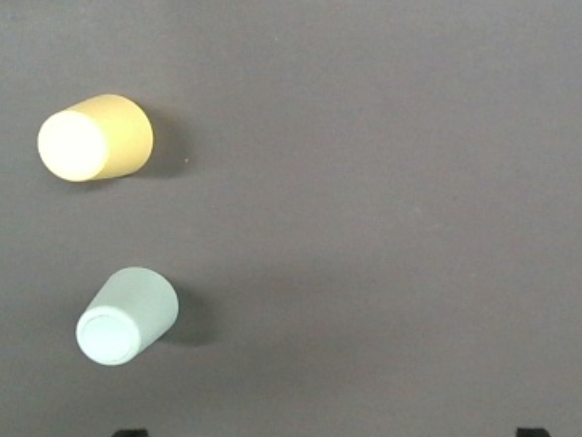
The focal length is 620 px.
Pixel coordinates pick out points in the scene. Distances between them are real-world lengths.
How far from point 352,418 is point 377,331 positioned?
10.2cm

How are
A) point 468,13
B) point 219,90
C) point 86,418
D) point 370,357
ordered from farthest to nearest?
point 86,418 > point 370,357 > point 219,90 > point 468,13

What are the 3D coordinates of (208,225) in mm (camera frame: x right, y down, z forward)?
(-78, 7, 614)

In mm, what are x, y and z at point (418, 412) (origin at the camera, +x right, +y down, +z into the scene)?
(134, 204, 639)

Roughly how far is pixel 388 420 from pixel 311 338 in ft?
0.40

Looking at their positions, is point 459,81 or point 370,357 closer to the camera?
point 459,81

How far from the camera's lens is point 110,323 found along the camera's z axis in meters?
0.55

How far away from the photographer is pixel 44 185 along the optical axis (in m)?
0.62

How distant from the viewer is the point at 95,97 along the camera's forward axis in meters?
0.59

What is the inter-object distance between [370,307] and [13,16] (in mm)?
423

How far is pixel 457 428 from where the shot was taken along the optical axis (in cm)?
63.9

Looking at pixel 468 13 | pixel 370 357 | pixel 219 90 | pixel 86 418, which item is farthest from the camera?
pixel 86 418

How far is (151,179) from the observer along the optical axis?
0.61 metres

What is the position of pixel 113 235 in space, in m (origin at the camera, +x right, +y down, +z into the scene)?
(-0.171, 0.017, 0.626)

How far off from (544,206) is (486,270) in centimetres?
8.3

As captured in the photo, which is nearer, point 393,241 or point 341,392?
point 393,241

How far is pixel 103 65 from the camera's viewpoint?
0.59 metres

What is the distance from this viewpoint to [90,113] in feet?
1.74

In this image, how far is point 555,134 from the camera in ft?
1.83

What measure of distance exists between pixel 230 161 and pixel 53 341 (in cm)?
26.5

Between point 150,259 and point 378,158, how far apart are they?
244 mm

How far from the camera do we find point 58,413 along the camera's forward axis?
0.68 meters
